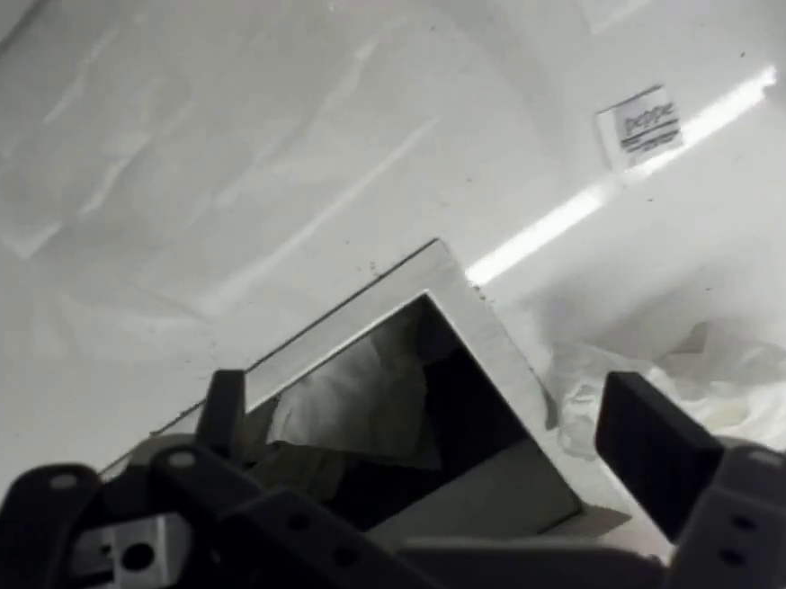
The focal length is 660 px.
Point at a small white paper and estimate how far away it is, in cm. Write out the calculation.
Pixel: (638, 124)
Opposite edges: (627, 99), (653, 156)
Size in the image = √((653 - 627)² + (156 - 99)²) = 63 px
Physical size ≈ 2.6 cm
Distance from the camera = focal length · physical size / size in the image = 660 · 2.6 / 63 = 27.2 cm
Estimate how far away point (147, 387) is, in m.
0.306
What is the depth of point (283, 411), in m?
0.474
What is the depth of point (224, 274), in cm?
28.3
